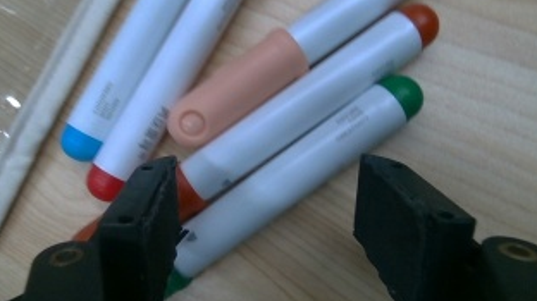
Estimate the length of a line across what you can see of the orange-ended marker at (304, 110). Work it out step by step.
True size ≈ 1.4 cm
Edge pixels: (288, 86), (314, 124)
Size in pixels = sqrt((314 - 288)^2 + (124 - 86)^2) = 46 px
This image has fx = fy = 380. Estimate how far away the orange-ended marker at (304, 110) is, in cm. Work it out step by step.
Distance = focal length * true size / size in pixels = 380 * 1.4 / 46 = 11.6 cm
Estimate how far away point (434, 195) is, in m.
0.072
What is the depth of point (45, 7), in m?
0.144
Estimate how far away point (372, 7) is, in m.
0.113
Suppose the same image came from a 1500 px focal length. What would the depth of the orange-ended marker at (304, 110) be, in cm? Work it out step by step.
Distance = focal length * true size / size in pixels = 1500 * 1.4 / 46 = 45.7 cm
